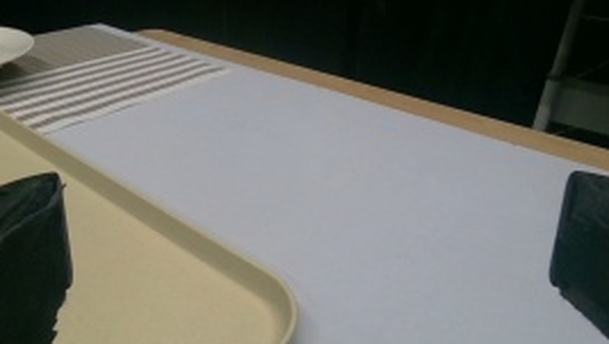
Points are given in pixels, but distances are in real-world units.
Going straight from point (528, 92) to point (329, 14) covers 25.3 in.
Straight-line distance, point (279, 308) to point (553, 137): 14.2 in.
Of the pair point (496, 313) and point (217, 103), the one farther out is point (217, 103).
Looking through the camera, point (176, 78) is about 20.3 in away.
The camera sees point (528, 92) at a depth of 60.0 in.
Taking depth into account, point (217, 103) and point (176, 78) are 3.2 in apart.
